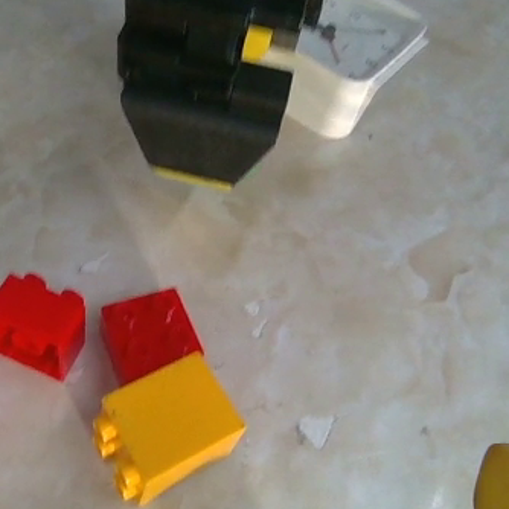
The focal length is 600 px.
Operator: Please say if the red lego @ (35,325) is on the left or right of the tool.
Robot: Left.
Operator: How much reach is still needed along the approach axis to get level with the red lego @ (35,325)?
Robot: 0.109 metres.
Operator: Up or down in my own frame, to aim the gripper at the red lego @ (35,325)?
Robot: Down.
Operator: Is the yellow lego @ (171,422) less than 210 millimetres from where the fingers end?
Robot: Yes.
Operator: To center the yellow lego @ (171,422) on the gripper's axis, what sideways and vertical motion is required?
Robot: 0.002 metres to the left, then 0.064 metres down.
